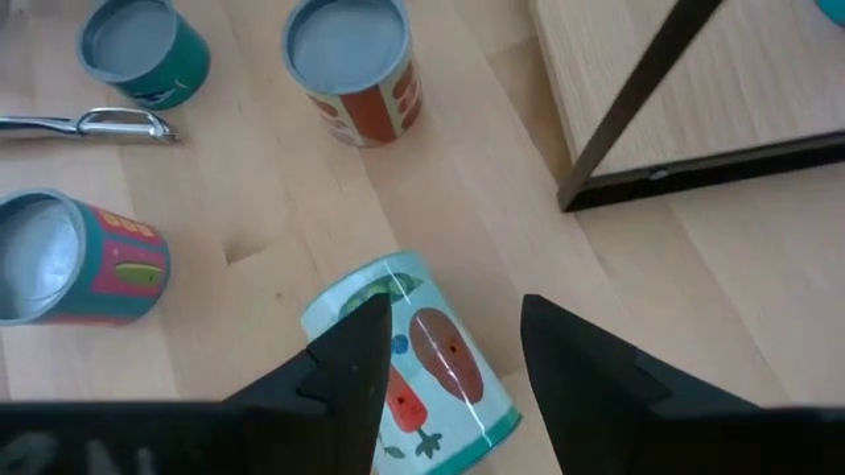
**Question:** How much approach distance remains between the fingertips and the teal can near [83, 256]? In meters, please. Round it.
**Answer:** 0.08 meters

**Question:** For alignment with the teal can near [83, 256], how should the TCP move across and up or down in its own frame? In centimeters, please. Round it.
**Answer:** left 17 centimeters / down 2 centimeters

